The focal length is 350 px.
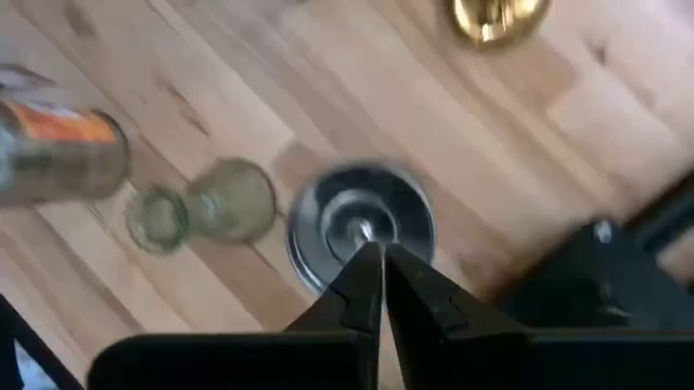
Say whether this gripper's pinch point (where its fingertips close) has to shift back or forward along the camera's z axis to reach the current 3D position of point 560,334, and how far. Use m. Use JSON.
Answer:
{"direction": "back", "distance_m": 0.074}

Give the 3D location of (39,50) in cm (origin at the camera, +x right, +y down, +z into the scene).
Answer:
(-26.9, -12.5, 29.8)

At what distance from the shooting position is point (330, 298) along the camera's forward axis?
69 millimetres

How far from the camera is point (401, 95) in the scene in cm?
24.8

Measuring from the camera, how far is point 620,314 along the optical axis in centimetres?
19.6

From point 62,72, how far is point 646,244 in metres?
0.457

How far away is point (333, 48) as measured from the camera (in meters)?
0.252

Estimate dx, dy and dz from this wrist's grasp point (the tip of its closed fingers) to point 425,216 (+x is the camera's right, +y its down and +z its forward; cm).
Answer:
(4.0, -0.5, 14.1)

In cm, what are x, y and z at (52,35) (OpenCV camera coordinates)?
(-25.4, -13.7, 29.4)

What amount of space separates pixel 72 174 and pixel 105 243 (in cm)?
8.3

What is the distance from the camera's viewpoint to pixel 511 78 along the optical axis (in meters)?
0.234

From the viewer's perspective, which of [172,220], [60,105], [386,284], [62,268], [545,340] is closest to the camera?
[545,340]

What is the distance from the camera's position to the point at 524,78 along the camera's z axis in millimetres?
232

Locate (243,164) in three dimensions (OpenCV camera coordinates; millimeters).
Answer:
(-86, -26, 275)

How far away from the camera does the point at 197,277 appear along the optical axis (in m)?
0.296

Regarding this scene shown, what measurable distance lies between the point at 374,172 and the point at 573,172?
0.437 ft

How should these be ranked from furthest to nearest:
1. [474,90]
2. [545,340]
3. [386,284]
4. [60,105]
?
[60,105] > [474,90] > [386,284] > [545,340]

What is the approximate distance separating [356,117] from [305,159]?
0.050 meters

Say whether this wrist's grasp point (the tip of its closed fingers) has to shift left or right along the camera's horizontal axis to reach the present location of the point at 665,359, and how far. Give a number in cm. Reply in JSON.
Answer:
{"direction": "right", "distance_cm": 2.1}

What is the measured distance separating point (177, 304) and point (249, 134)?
16.2cm

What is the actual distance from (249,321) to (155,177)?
14.4 cm

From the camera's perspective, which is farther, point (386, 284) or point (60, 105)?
point (60, 105)

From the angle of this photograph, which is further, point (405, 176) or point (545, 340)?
point (405, 176)

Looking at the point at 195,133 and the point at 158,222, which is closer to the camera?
the point at 158,222

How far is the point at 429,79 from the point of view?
0.798 feet

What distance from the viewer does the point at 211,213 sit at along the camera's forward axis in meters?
0.236

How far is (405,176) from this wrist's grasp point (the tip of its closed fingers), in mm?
150
